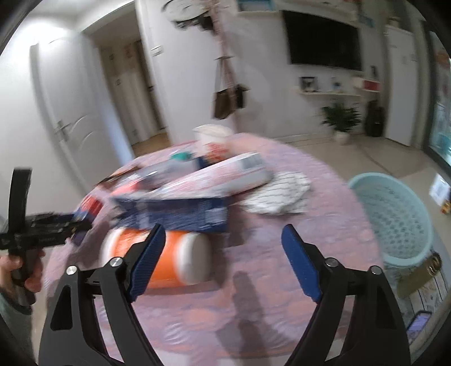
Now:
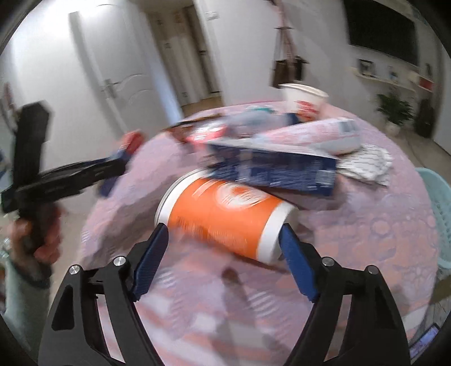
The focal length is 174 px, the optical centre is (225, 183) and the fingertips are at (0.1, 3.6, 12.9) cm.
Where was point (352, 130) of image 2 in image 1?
[255, 165]
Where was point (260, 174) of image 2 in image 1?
[157, 221]
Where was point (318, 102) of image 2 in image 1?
[224, 142]
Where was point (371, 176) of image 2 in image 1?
[275, 209]
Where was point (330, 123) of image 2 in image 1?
[230, 163]
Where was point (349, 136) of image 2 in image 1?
[253, 171]
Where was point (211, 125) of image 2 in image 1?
[129, 179]
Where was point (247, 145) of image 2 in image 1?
[145, 196]
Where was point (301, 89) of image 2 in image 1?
[206, 132]
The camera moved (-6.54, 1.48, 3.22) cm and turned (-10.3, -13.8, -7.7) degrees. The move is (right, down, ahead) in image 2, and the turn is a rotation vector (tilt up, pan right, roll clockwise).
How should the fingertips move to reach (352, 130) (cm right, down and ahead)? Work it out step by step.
Match in image 1: (255, 165)
Lens distortion: too large to triangulate
Depth ≈ 17.0 cm
Right of the camera ≈ 16.1 cm
Down from the camera ≈ -6.7 cm
From the fingertips = (right, down, depth) - fingertips = (16.1, -6.7, 17.0) - (0.1, 3.6, 12.9) = (16.0, -10.3, 4.1) cm
Between the fingers? no
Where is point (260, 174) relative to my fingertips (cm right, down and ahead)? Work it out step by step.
Match in image 1: (157, 221)
Lens distortion: too large to triangulate
Depth ≈ 15.7 cm
Right of the camera = (x - centre x) * depth / focal length = (260 - 225) * 15.7 / 174 = 3.2 cm
Down from the camera = (y - centre y) * depth / focal length = (174 - 183) * 15.7 / 174 = -0.8 cm
From the fingertips = (right, down, depth) - fingertips = (3.2, -0.8, 15.7) - (0.1, 3.6, 12.9) = (3.1, -4.4, 2.8) cm
Between the fingers? no
